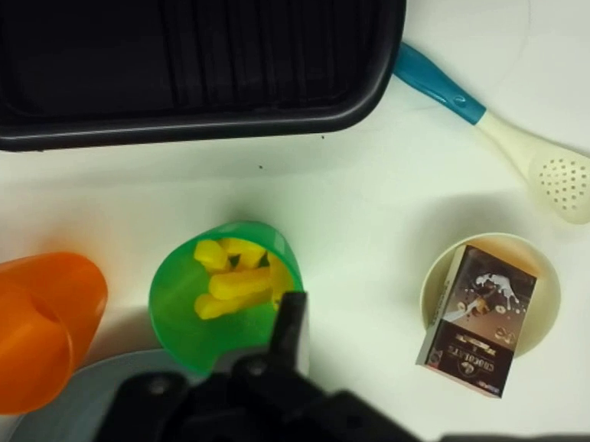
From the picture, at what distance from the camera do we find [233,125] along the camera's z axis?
30.6 centimetres

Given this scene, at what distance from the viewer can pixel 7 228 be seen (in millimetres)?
361

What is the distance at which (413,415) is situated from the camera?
38.0 cm

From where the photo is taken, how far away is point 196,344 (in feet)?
0.997

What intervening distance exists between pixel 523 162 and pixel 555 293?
0.257 ft

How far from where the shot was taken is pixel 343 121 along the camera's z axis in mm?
303

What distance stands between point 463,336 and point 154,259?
194mm

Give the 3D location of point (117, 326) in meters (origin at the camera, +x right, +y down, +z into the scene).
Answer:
(-0.114, 0.069, 0.375)

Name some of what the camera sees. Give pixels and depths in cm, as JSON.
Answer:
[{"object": "black tray", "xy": [162, 134], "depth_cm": 31.1}, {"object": "box", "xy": [484, 317], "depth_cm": 29.7}, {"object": "slotted spoon", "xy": [516, 143], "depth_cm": 31.7}, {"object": "bowl", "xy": [546, 310], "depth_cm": 31.5}, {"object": "green cup", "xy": [217, 298], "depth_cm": 31.7}, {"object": "orange cup", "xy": [10, 333], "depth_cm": 35.5}]

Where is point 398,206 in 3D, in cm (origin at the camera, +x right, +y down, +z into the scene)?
(6.3, -0.9, 33.8)

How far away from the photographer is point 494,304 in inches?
11.78

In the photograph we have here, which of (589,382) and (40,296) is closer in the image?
(40,296)

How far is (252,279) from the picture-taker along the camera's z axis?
32.5 cm

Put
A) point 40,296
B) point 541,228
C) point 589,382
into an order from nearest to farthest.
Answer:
point 40,296 < point 541,228 < point 589,382

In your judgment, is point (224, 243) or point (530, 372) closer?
point (224, 243)

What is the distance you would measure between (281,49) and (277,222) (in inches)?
3.98

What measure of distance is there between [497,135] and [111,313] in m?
0.265

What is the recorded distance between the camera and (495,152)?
324mm
